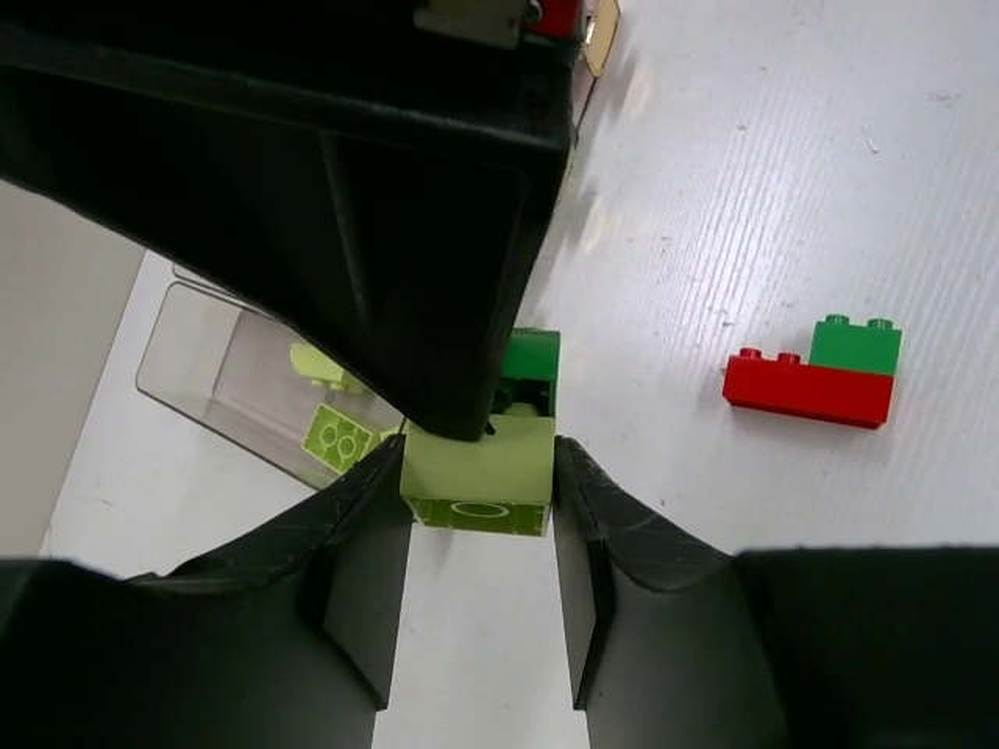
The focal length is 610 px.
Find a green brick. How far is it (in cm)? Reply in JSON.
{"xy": [868, 347], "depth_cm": 24.5}
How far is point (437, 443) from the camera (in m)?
0.13
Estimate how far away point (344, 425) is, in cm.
36.8
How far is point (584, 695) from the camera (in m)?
0.09
